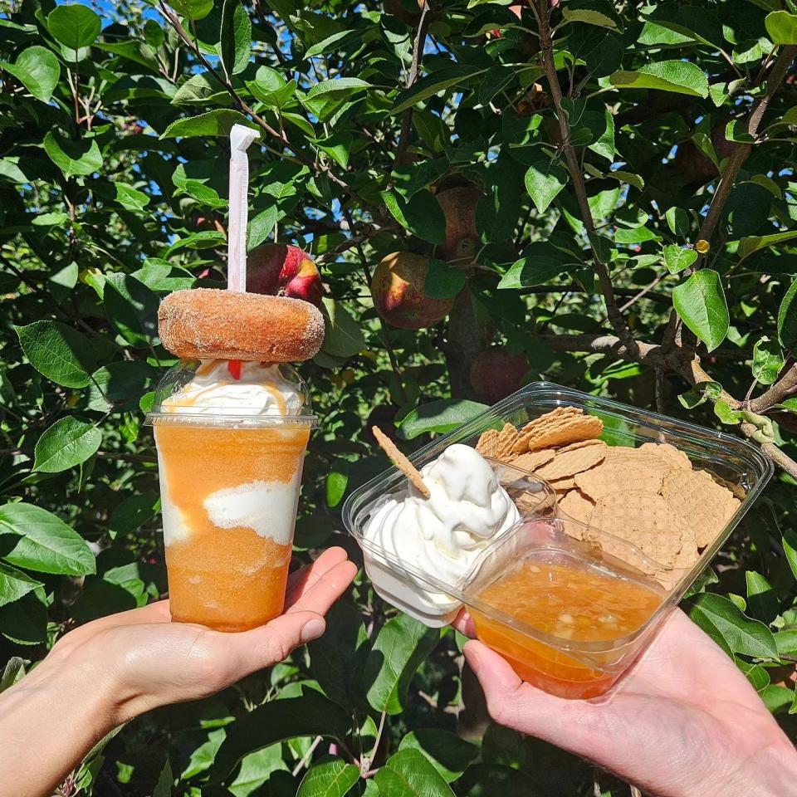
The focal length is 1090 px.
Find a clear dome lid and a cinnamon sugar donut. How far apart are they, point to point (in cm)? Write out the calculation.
Clear dome lid: at (232, 394), depth ≈ 58.4 cm
Cinnamon sugar donut: at (239, 326), depth ≈ 56.4 cm
Offset in the image plane ≈ 3.6 cm
Depth offset = 58.4 - 56.4 = 2.0 cm
Straight-line distance = sqrt(offset in the image plane^2 + depth offset^2) = sqrt(3.6^2 + 2.0^2) = 4.1 cm
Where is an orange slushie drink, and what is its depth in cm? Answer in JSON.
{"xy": [230, 490], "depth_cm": 58.5}
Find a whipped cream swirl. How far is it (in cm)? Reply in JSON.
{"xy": [445, 517], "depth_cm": 62.5}
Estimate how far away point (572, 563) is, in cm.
66.4
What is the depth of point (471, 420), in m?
0.722
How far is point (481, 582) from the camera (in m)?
0.628
